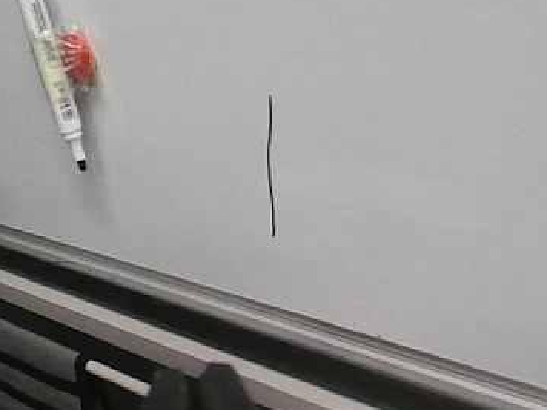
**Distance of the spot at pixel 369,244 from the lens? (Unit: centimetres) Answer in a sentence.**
The distance from the camera to the spot at pixel 369,244 is 37.2 cm.

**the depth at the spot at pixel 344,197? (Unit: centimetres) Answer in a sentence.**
The spot at pixel 344,197 appears at a camera distance of 37.0 cm.

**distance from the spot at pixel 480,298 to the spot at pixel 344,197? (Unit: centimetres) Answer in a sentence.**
The spot at pixel 480,298 and the spot at pixel 344,197 are 7.7 cm apart.

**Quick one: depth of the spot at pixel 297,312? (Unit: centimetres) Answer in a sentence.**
The range from the camera to the spot at pixel 297,312 is 41.9 cm.

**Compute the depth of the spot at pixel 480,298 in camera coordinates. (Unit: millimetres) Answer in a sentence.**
In this image, the depth of the spot at pixel 480,298 is roughly 350 mm.

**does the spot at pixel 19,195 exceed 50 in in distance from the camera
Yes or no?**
No

